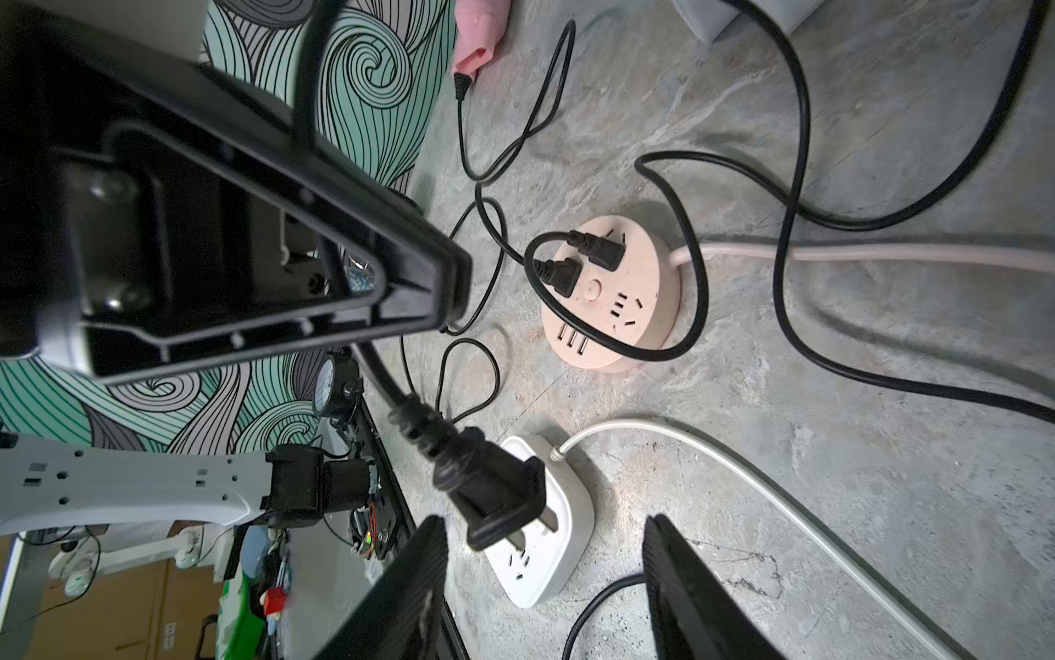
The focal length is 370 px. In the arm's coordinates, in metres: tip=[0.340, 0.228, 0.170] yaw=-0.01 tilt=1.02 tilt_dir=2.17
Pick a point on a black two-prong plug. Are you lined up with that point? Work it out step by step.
Black two-prong plug: pixel (497, 503)
Where the gripper would land if lowered vertically: (739, 494)
Error right in the image ~ -0.015 m
Error up in the image ~ 0.006 m (as if seen from straight overhead; perspective puts the point's pixel below the landing spot)
Image right, in the arm's axes = (cos(yaw), sin(yaw)) = (cos(-0.01), sin(-0.01)) = (1.000, -0.010)
Image up, in the arm's axes = (-sin(yaw), cos(yaw)) = (0.010, 1.000)
Move = error right * image right + error up * image up = -0.015 * (1.000, -0.010) + 0.006 * (0.010, 1.000) = (-0.015, 0.006) m
Target = tip + move = (0.340, 0.228) + (-0.015, 0.006) = (0.325, 0.234) m
Length of the move = sqrt((-0.015)**2 + 0.006**2) = 0.016 m
Lined up (within 0.02 m)? 0.016 < 0.02, so yes
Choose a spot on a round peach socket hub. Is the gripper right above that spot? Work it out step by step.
Round peach socket hub: pixel (614, 291)
Where the gripper would land if lowered vertically: (739, 494)
Error right in the image ~ -0.054 m
Error up in the image ~ 0.120 m
Image right, in the arm's axes = (cos(yaw), sin(yaw)) = (cos(-0.01), sin(-0.01)) = (1.000, -0.010)
Image up, in the arm's axes = (-sin(yaw), cos(yaw)) = (0.010, 1.000)
Move = error right * image right + error up * image up = -0.054 * (1.000, -0.010) + 0.120 * (0.010, 1.000) = (-0.053, 0.121) m
Target = tip + move = (0.340, 0.228) + (-0.053, 0.121) = (0.287, 0.349) m
Length of the move = sqrt((-0.053)**2 + 0.121**2) = 0.132 m
Lined up (within 0.02 m)? 0.132 >= 0.02, so no
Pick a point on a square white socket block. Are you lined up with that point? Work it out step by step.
Square white socket block: pixel (571, 491)
Where the gripper would land if lowered vertically: (739, 494)
Error right in the image ~ -0.107 m
Error up in the image ~ -0.005 m
Image right, in the arm's axes = (cos(yaw), sin(yaw)) = (cos(-0.01), sin(-0.01)) = (1.000, -0.010)
Image up, in the arm's axes = (-sin(yaw), cos(yaw)) = (0.010, 1.000)
Move = error right * image right + error up * image up = -0.107 * (1.000, -0.010) + (-0.005) * (0.010, 1.000) = (-0.107, -0.004) m
Target = tip + move = (0.340, 0.228) + (-0.107, -0.004) = (0.233, 0.224) m
Length of the move = sqrt((-0.107)**2 + (-0.004)**2) = 0.107 m
Lined up (within 0.02 m)? 0.107 >= 0.02, so no
